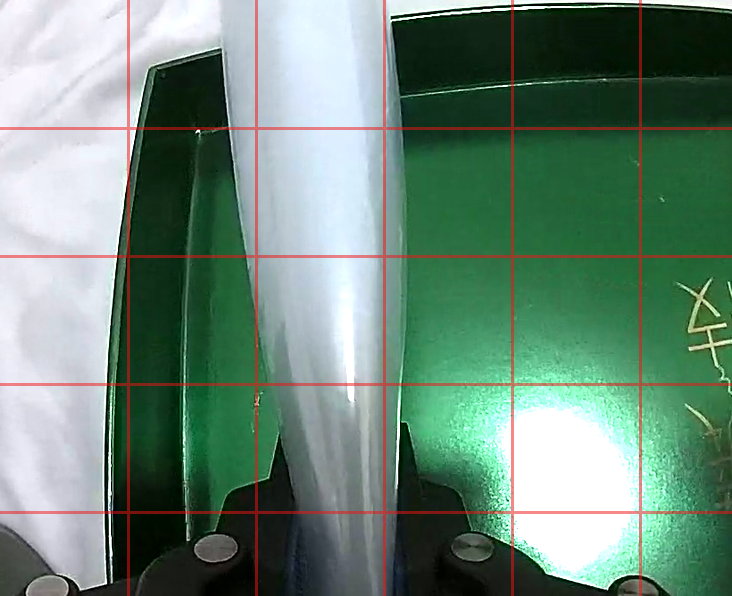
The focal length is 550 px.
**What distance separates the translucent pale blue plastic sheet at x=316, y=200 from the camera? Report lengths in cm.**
around 10.7cm

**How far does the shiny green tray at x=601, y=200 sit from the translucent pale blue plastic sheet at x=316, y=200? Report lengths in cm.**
around 8.3cm

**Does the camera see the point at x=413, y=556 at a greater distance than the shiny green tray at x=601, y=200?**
no

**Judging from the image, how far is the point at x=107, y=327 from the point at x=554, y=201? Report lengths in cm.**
around 12.4cm

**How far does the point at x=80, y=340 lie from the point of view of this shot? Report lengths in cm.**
around 13.2cm

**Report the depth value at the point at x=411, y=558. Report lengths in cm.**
around 8.0cm

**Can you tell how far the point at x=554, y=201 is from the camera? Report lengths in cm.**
around 14.2cm

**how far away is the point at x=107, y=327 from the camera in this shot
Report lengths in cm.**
around 13.2cm

